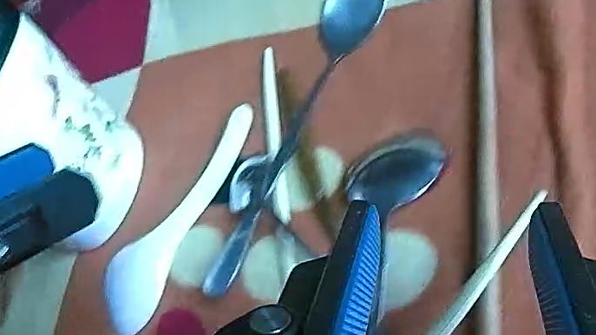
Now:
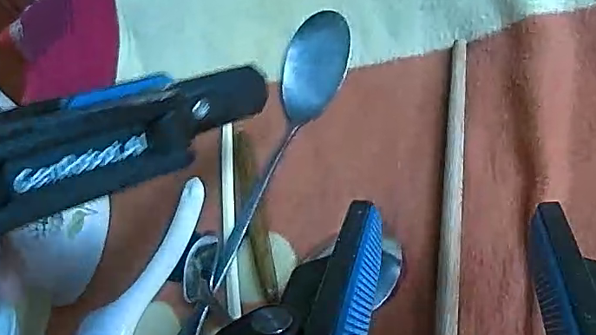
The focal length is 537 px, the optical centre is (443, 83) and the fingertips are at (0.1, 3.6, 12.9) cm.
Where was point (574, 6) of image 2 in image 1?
out of view
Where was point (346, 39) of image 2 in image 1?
out of view
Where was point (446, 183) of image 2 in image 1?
[480, 90]
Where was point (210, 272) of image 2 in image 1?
[258, 186]
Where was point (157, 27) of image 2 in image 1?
out of view
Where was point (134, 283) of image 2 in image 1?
[174, 211]
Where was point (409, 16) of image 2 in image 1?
out of view
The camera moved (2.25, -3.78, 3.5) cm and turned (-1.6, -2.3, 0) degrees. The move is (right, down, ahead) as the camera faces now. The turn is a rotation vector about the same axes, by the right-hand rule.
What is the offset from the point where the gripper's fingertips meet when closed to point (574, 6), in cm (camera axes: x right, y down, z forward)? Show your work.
In image 1: out of view, so can't triangulate
Estimated depth ≈ 18.8 cm
Right of the camera ≈ 4.7 cm
Down from the camera ≈ -2.8 cm
From the fingertips = (right, down, depth) − fingertips = (4.7, -2.8, 18.8) − (0.1, 3.6, 12.9) = (4.6, -6.4, 5.9) cm
Between the fingers? no
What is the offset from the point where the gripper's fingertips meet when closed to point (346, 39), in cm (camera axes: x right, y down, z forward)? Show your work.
In image 1: out of view, so can't triangulate
Estimated depth ≈ 23.3 cm
Right of the camera = (x − centre x) × depth / focal length = (346 − 443) × 23.3 / 537 = -4.2 cm
Down from the camera = (y − centre y) × depth / focal length = (39 − 83) × 23.3 / 537 = -1.9 cm
From the fingertips = (right, down, depth) − fingertips = (-4.2, -1.9, 23.3) − (0.1, 3.6, 12.9) = (-4.3, -5.5, 10.4) cm
Between the fingers? no
